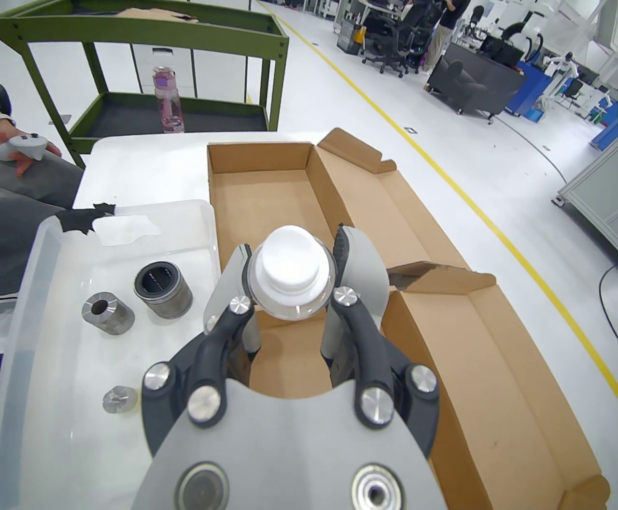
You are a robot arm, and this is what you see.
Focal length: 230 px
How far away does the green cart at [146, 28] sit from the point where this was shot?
496 mm
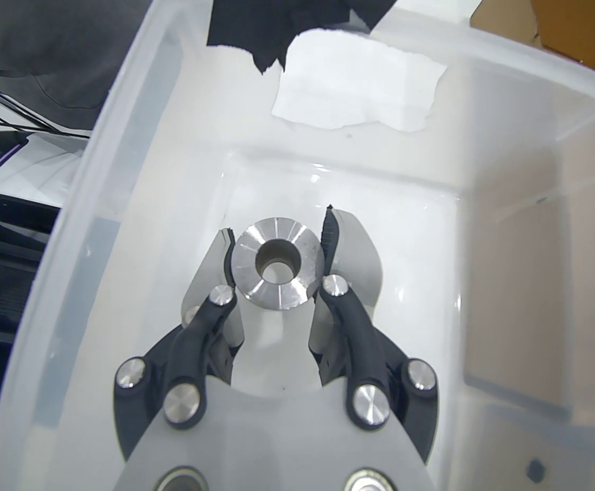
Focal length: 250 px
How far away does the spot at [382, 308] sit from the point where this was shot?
164 mm
